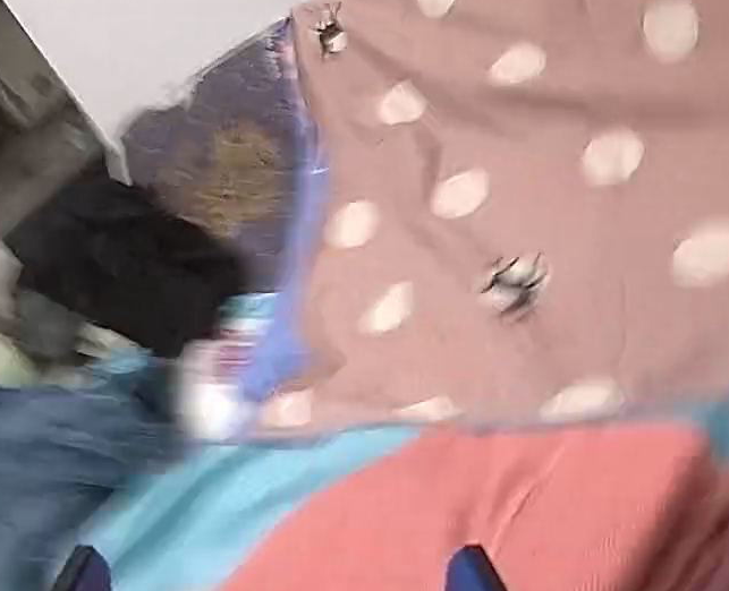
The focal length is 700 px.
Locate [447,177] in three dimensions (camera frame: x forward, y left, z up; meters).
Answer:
(0.831, -0.101, 0.143)

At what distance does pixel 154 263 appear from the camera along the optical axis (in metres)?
1.036

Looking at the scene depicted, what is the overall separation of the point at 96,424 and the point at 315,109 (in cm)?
53.3

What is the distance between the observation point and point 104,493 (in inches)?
29.93

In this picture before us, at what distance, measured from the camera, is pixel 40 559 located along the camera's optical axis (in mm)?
699

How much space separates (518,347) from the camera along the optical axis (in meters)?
0.626

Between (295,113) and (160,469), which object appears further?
(295,113)

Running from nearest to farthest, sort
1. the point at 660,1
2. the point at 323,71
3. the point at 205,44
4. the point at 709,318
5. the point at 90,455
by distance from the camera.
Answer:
the point at 709,318 → the point at 660,1 → the point at 90,455 → the point at 323,71 → the point at 205,44

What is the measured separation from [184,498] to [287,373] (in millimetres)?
201

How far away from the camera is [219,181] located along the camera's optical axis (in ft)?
3.671

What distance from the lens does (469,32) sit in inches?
32.31

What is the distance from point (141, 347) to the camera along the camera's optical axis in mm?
982

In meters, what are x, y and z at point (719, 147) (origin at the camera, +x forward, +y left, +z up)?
(0.600, -0.344, 0.149)

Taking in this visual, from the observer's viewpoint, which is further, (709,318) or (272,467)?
(272,467)

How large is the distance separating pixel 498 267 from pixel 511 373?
0.135m

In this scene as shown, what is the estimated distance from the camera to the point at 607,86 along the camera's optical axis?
0.698m

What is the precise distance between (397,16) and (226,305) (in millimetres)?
479

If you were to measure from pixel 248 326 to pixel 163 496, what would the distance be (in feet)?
0.968

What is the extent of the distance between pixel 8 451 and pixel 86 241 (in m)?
0.394

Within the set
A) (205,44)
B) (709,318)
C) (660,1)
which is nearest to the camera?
(709,318)

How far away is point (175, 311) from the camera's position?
99.0cm

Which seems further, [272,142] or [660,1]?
[272,142]

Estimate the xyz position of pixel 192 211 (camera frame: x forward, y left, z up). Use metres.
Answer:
(1.158, 0.290, 0.147)
